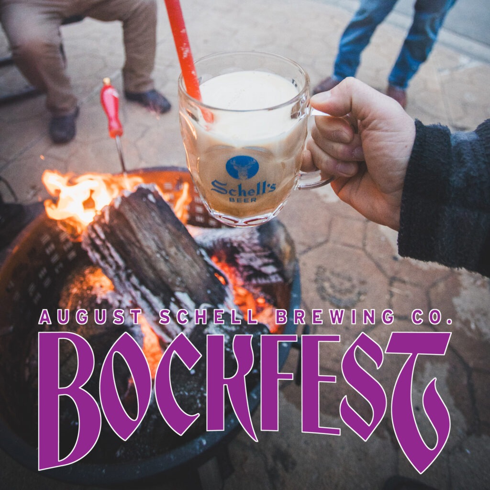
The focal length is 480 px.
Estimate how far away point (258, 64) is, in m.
0.35
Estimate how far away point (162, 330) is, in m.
0.42
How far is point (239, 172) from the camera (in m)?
0.33
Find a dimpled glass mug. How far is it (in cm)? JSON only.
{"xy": [247, 134], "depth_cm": 31.2}
